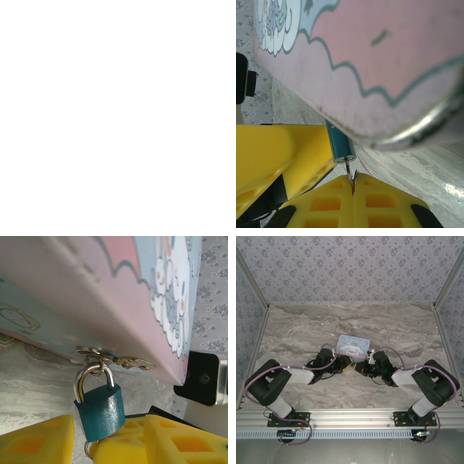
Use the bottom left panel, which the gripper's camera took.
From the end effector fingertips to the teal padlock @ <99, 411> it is 1 cm.
